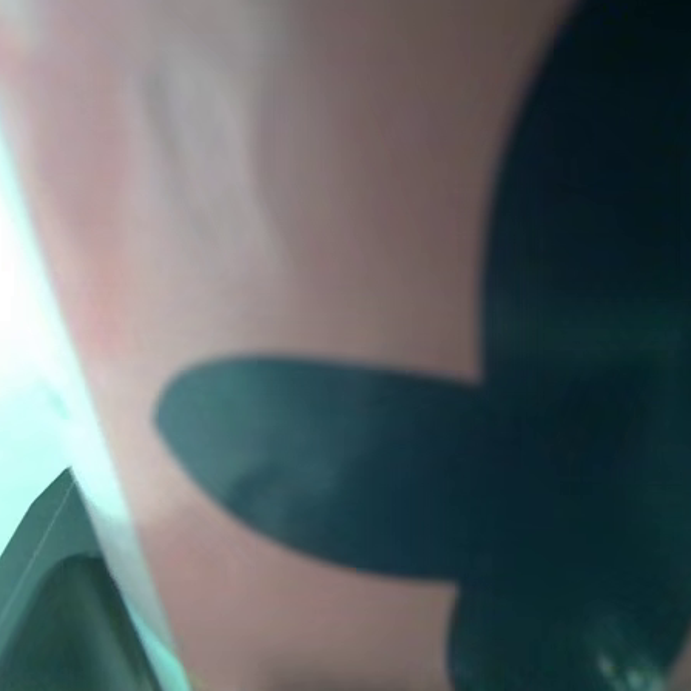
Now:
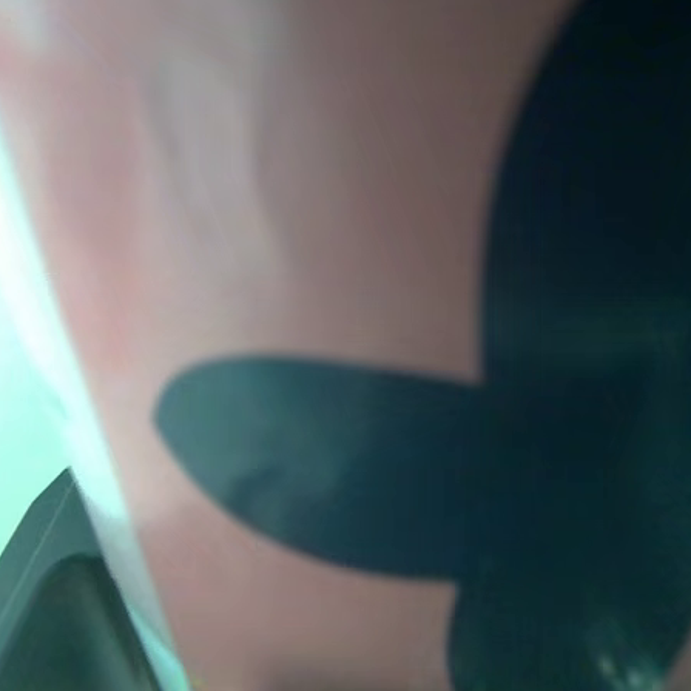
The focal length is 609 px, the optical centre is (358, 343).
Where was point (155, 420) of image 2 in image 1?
moved
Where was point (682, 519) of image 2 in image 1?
on the gripper
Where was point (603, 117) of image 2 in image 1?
on the gripper
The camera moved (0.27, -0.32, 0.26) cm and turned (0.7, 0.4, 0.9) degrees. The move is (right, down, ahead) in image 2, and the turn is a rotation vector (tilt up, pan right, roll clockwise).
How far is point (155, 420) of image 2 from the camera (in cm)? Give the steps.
In image 1: it moved, so can't triangulate
Depth by eye ≈ 11.4 cm
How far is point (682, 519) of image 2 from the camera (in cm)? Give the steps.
In image 1: it moves with the camera, so can't triangulate
Depth by eye ≈ 6.5 cm
